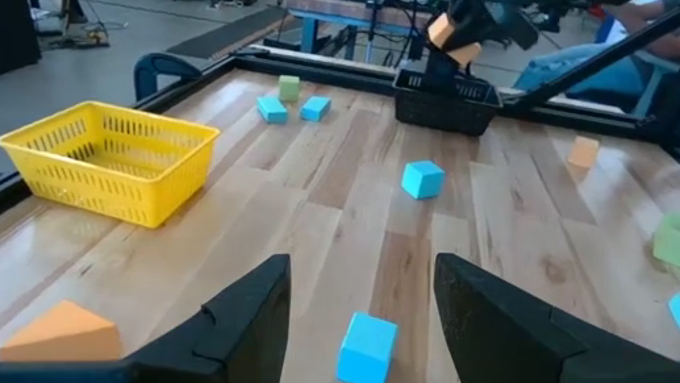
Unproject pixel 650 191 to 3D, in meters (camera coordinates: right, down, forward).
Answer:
(0.400, 0.000, 0.554)

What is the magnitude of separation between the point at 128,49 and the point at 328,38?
2455mm

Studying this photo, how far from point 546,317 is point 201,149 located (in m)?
0.359

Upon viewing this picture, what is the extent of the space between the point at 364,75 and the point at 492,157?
0.320 meters

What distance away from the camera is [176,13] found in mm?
5319

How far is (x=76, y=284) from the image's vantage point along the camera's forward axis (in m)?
0.301

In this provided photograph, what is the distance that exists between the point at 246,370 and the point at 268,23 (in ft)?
18.526

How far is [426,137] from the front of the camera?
616 mm

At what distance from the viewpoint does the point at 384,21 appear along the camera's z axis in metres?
1.826

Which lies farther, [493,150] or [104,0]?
[104,0]

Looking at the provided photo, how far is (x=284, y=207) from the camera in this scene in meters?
0.421

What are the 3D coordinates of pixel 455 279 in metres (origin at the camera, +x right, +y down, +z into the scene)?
(0.025, 0.019, 0.092)

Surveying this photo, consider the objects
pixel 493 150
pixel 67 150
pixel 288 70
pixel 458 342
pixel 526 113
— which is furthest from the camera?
pixel 288 70

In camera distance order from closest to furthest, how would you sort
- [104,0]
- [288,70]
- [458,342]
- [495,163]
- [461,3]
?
[458,342]
[461,3]
[495,163]
[288,70]
[104,0]

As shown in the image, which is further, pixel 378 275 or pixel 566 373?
pixel 378 275

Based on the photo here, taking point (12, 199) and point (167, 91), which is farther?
point (167, 91)

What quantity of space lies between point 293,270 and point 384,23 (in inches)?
66.41

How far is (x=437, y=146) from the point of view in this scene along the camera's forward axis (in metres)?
0.592

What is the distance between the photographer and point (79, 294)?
11.59 inches

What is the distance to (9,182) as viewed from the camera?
1.206 ft

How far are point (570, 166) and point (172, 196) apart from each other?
0.517 metres

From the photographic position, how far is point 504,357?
7.4cm

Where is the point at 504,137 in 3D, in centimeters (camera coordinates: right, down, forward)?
(25.1, -8.2, 65.8)
